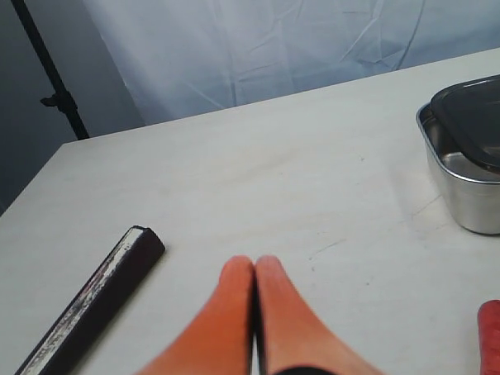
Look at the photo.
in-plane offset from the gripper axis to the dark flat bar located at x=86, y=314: left by 13.9 cm, then down by 15.6 cm
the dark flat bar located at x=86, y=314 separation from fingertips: 27.8 cm
